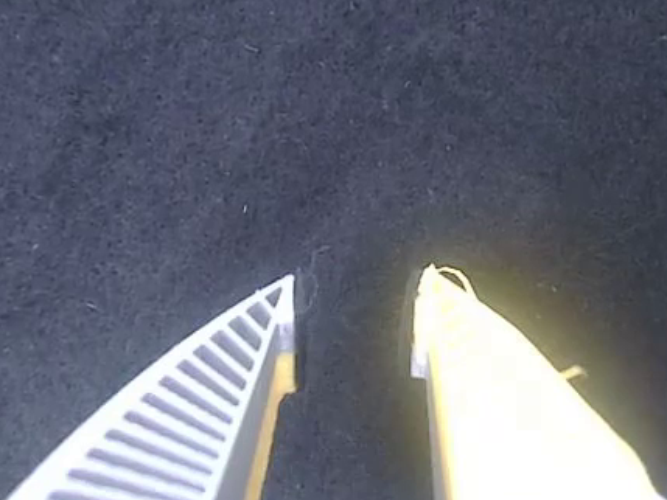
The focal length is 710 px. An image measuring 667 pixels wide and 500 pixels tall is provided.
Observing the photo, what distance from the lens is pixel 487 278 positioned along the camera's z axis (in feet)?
0.525

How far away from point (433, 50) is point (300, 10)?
31 millimetres

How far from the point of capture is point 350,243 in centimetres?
15.8

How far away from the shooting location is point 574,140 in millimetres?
162

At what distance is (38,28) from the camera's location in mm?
154

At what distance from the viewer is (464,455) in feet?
0.290

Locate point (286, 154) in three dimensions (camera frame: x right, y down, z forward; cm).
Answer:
(-1.0, -2.1, 15.7)

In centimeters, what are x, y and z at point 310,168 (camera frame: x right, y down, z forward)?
(-0.5, -1.8, 15.7)

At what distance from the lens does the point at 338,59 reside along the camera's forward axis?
0.157 meters

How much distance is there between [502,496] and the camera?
81 millimetres

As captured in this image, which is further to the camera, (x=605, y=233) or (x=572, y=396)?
(x=605, y=233)

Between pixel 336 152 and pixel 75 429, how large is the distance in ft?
0.263

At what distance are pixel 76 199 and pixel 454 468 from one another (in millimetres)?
104

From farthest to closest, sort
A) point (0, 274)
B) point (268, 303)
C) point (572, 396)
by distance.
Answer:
point (0, 274) > point (268, 303) > point (572, 396)

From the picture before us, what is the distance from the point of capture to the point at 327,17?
0.516 feet

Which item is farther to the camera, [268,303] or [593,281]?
[593,281]

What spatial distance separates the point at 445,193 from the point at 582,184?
33 millimetres

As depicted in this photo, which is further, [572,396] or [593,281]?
[593,281]

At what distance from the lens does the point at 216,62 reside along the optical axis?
0.512 ft

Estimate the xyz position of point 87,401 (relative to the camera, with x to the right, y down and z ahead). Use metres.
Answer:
(-0.051, 0.031, 0.155)

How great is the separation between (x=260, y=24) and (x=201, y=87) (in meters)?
0.020

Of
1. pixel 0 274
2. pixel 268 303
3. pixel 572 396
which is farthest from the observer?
pixel 0 274

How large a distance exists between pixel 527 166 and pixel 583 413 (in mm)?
78
